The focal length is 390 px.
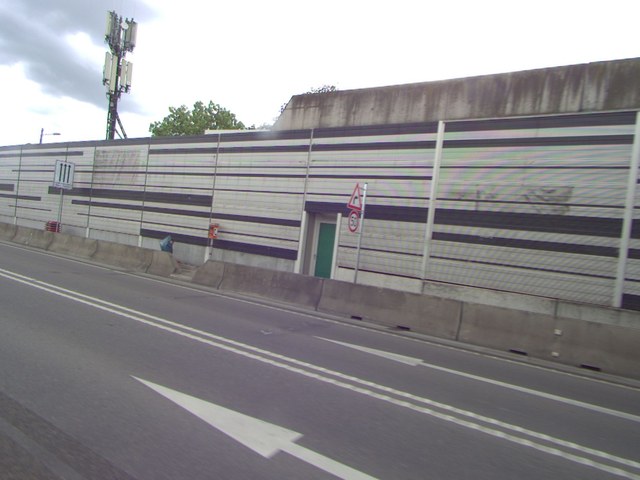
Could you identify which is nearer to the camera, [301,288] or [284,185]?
[301,288]

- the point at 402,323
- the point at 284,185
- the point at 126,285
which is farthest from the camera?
the point at 284,185

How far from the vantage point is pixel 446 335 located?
8586mm

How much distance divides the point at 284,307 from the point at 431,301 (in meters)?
3.70

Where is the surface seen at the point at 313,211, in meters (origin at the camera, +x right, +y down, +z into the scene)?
(-0.20, -0.84, 12.19)

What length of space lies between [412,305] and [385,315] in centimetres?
67

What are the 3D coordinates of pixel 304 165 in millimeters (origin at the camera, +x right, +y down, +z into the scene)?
(-505, -2273, 12527)

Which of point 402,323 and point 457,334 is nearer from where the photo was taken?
point 457,334

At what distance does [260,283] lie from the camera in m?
11.4

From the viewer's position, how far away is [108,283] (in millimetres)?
10277

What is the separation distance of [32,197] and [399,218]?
2080cm

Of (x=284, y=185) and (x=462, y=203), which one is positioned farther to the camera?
(x=284, y=185)

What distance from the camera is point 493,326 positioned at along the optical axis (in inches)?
328

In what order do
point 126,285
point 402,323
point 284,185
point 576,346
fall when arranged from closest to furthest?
1. point 576,346
2. point 402,323
3. point 126,285
4. point 284,185

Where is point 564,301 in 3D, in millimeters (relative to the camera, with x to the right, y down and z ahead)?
(5394, 1320, 8852)

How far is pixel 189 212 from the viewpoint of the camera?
49.2ft

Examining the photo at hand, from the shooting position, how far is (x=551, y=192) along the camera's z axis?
9170 mm

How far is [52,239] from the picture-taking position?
17.4 meters

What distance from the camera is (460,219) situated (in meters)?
10.1

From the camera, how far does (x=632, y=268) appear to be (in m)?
8.37

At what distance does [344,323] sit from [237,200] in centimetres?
672

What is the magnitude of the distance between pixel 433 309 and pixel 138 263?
34.8ft

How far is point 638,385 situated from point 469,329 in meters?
2.84
